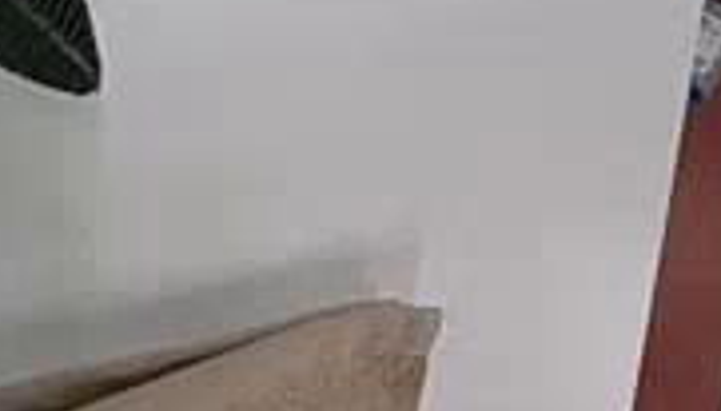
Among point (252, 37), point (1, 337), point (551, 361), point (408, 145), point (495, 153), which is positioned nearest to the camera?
point (1, 337)

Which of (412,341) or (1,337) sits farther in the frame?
(412,341)

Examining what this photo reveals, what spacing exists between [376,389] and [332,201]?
71mm

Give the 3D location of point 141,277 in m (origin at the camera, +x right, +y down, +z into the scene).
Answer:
(-0.059, 0.020, 0.241)

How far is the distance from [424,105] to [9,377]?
0.158m

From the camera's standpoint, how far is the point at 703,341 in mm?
2556

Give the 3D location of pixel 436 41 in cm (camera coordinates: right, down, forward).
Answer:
(2.7, -5.5, 30.1)

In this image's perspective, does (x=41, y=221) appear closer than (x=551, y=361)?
Yes

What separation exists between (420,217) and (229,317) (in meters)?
0.085

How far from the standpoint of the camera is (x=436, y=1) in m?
0.296

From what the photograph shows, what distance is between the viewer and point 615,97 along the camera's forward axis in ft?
1.269

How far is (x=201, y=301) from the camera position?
10.09 inches

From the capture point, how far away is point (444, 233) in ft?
1.069

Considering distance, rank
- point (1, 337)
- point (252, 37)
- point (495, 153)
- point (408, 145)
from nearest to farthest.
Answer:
point (1, 337)
point (252, 37)
point (408, 145)
point (495, 153)

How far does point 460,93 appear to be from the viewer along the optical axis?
1.032 ft

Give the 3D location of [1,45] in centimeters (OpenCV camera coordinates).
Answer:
(-6.6, -2.9, 16.8)

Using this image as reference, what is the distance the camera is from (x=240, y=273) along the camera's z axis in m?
0.264

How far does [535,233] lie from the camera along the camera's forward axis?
36.8cm

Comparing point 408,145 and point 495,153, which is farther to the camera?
point 495,153

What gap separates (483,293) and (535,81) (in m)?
0.087

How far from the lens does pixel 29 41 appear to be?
167mm

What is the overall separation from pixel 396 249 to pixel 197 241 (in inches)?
3.27

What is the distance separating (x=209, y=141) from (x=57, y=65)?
2.92 inches
